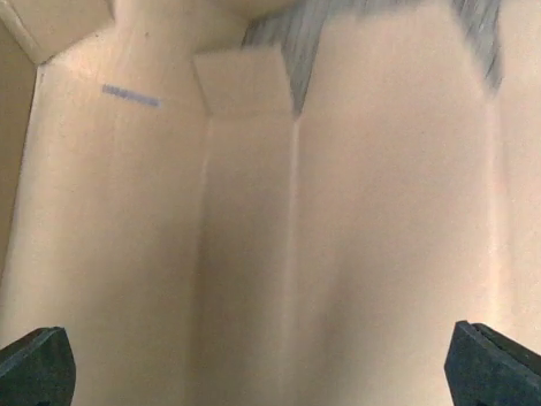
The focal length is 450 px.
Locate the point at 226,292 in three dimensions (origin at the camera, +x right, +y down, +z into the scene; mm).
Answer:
(-25, 50, 254)

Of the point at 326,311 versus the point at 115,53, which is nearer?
the point at 115,53

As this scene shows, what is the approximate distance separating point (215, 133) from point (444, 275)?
0.140 meters

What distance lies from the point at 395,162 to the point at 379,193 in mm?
16

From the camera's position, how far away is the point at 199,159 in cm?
25.5

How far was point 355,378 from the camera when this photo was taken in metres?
0.221

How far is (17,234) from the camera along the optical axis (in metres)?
0.178

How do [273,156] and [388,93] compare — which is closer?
[388,93]

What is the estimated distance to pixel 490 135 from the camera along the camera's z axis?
0.191 m

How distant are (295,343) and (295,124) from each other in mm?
113

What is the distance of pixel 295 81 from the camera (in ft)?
0.762

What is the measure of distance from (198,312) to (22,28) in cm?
16.8

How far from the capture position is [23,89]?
0.179 meters

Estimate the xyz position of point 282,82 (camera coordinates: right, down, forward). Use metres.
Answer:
(0.006, -0.064, 0.235)

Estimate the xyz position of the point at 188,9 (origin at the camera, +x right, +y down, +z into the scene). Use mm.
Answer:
(-41, -97, 222)

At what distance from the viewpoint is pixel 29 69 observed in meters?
0.182

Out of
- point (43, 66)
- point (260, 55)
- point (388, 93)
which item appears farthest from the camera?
point (260, 55)

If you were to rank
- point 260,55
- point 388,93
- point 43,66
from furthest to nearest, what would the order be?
point 260,55 → point 388,93 → point 43,66

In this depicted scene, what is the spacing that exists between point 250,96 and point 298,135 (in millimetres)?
36

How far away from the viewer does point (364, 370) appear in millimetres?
219

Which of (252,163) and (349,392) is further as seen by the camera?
(252,163)

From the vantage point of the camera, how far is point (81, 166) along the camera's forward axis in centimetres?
19.4

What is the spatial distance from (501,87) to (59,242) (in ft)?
0.644
